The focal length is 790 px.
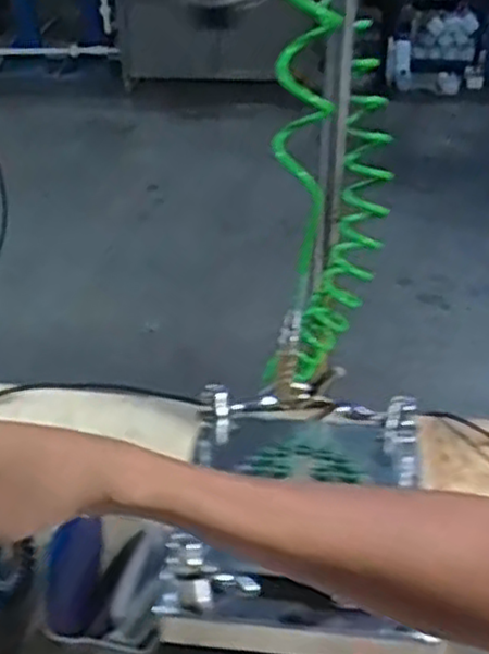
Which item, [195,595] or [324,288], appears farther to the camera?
[324,288]

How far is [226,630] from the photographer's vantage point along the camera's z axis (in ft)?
2.079

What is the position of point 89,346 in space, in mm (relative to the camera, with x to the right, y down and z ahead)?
(-490, 61, 2473)

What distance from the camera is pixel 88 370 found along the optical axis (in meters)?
2.433

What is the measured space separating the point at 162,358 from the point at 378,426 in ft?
5.778

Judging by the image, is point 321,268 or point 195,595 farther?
point 321,268

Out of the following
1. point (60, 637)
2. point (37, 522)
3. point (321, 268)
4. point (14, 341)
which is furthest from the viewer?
point (14, 341)

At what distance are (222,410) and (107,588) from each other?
0.712ft

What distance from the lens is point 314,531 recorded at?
0.394 m

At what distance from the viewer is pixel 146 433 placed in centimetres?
113.5

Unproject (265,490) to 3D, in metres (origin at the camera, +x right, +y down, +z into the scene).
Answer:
(0.010, 0.082, 0.398)

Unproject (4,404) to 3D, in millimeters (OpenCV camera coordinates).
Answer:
(-351, 113, 1148)

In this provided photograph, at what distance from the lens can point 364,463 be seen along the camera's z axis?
0.708 m

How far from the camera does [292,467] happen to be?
703 mm

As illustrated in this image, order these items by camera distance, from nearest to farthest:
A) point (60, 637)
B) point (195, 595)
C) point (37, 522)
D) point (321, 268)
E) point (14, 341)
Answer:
1. point (37, 522)
2. point (195, 595)
3. point (60, 637)
4. point (321, 268)
5. point (14, 341)

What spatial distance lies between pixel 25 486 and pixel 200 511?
84mm

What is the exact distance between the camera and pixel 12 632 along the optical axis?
812mm

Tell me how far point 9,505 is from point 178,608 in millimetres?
301

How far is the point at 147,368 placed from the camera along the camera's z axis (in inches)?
96.48

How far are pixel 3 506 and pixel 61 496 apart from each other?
27 mm

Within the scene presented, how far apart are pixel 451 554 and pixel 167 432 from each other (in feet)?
2.440

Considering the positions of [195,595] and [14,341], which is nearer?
[195,595]

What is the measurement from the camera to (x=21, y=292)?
2.439m
